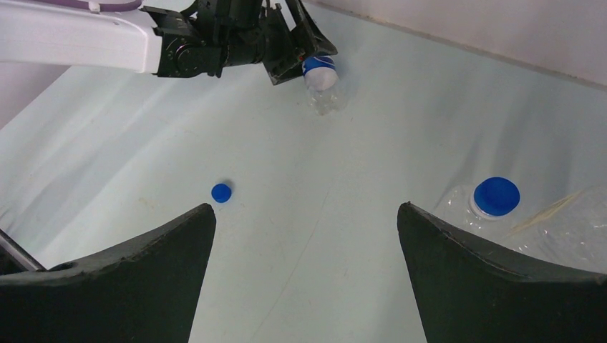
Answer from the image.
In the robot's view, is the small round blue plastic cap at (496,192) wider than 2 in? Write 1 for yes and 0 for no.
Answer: 0
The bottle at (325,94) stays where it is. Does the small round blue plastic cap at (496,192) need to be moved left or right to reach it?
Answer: left
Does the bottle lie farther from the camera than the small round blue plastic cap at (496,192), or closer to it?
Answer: farther
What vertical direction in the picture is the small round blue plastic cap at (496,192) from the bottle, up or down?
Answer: down
